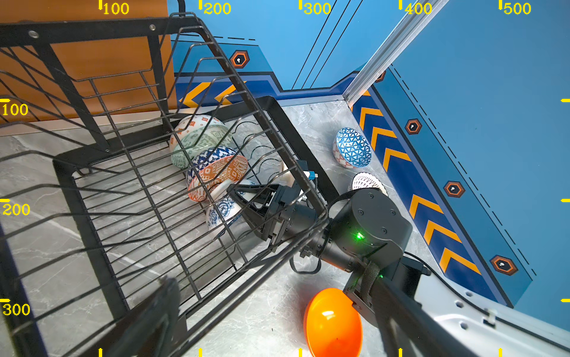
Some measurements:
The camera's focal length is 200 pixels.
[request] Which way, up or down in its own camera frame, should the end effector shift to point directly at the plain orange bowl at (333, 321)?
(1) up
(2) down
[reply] 2
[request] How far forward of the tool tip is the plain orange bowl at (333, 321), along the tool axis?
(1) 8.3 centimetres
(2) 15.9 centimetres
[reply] 2
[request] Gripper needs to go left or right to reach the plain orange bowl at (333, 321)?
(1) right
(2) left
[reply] 1
